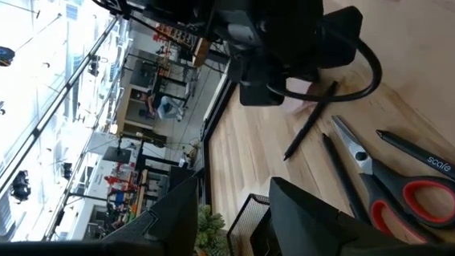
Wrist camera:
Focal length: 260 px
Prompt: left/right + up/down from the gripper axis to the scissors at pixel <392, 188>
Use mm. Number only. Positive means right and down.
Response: 157, 65

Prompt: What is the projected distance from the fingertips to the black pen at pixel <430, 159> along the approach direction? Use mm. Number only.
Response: 102

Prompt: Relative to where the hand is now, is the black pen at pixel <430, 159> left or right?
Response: right

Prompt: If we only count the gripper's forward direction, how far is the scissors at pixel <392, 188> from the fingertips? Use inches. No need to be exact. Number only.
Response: 5

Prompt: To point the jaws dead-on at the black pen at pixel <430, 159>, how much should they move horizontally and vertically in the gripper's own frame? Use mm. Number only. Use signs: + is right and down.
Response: 169, 28

